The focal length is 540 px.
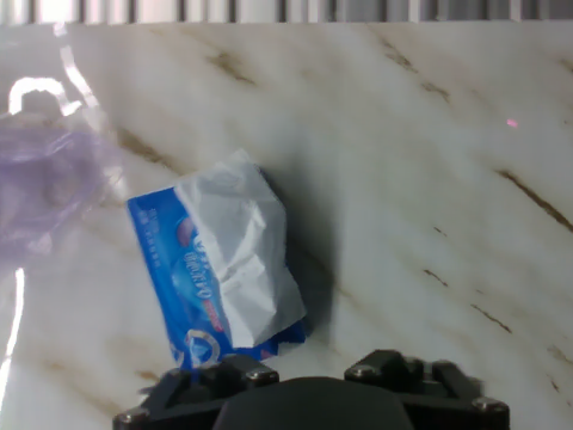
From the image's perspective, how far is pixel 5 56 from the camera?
468mm

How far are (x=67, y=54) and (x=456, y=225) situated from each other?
344 millimetres

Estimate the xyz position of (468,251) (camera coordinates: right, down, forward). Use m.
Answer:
(0.139, 0.028, 0.403)

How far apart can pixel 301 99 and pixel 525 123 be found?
0.566 ft

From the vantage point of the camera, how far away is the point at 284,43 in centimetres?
42.8

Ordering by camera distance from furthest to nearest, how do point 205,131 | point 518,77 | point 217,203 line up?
point 205,131 > point 518,77 > point 217,203

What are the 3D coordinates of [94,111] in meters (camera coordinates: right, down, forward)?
(-0.156, -0.085, 0.454)

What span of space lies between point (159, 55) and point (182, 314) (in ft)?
0.694

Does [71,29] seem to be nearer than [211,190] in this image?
No

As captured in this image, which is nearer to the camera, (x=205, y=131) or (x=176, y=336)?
(x=176, y=336)

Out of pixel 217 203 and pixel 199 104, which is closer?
pixel 217 203

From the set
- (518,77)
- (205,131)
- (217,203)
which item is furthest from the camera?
(205,131)

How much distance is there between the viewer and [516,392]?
39.7 cm

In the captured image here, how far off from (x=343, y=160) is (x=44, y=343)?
11.30 inches

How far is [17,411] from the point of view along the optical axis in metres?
0.464

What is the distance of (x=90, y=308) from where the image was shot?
454 millimetres

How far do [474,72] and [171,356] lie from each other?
32.6 cm

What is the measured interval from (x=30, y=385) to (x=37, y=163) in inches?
7.20

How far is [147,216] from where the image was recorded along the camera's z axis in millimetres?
385

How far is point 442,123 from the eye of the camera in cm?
40.7

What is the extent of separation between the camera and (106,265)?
1.483 ft

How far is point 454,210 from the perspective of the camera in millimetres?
405

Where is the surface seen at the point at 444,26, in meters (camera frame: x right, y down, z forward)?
(0.122, -0.145, 0.408)
